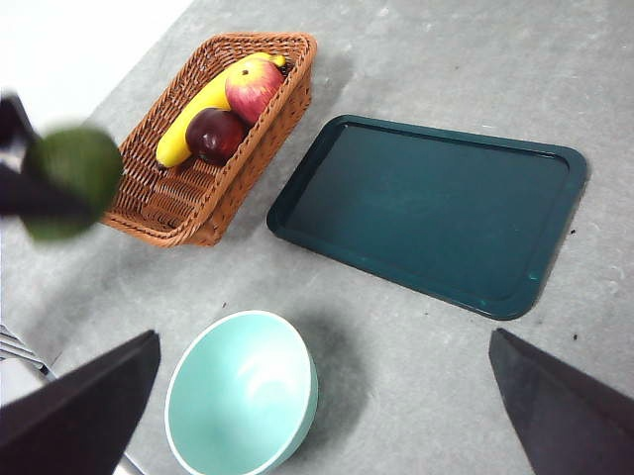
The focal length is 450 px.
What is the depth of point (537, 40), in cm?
46.0
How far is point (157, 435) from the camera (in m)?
0.396
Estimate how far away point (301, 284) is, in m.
0.417
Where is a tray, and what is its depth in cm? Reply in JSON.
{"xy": [457, 217], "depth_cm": 38.7}
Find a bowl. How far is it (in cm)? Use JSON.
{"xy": [241, 405], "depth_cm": 37.3}
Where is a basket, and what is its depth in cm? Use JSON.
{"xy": [185, 203], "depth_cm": 52.5}
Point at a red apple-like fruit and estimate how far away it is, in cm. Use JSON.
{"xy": [254, 83], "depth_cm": 48.8}
